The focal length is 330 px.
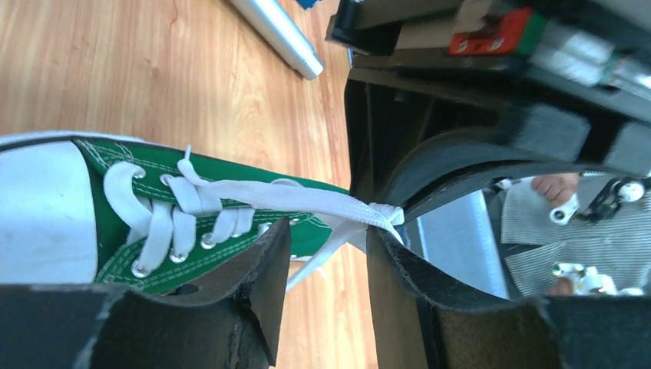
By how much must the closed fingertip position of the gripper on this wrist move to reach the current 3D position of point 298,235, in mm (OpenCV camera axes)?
(-21, 14, 71)

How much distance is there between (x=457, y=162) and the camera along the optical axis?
10.0cm

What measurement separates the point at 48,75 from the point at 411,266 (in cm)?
21.2

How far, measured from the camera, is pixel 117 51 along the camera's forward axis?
0.696ft

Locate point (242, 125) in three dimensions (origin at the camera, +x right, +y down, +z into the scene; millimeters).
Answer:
(-75, -53, 281)

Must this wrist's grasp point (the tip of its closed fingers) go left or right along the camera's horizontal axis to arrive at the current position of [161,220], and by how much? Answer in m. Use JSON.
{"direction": "left", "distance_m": 0.079}

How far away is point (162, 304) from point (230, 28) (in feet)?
1.030

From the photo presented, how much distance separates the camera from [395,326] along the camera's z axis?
3.30 inches

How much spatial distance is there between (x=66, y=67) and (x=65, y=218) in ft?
0.349

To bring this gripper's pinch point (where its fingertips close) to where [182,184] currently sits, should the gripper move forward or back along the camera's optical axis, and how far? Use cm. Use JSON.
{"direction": "forward", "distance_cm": 1.9}

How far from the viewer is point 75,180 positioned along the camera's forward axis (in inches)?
5.53

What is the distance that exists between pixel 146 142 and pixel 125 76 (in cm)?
6.1

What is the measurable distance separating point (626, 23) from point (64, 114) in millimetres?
233

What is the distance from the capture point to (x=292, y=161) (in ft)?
1.049

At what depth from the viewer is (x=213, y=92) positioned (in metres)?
0.265

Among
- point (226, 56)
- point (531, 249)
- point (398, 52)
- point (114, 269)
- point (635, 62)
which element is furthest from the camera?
point (531, 249)

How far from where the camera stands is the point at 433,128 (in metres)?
0.101

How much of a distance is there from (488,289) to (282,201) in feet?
2.326

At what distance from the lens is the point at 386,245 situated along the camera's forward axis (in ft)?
0.371

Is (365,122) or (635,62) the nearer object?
(635,62)

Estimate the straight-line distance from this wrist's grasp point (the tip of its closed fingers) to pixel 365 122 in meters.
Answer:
0.052

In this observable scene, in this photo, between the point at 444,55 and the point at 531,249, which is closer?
the point at 444,55

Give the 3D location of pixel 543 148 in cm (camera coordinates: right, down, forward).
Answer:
(4.5, -0.8, 6.9)

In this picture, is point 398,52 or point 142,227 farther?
point 142,227

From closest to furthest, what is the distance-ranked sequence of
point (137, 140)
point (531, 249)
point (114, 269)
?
1. point (114, 269)
2. point (137, 140)
3. point (531, 249)

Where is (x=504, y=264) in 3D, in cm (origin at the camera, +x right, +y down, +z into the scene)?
(47.4, 21.0, 90.2)

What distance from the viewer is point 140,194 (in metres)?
0.156
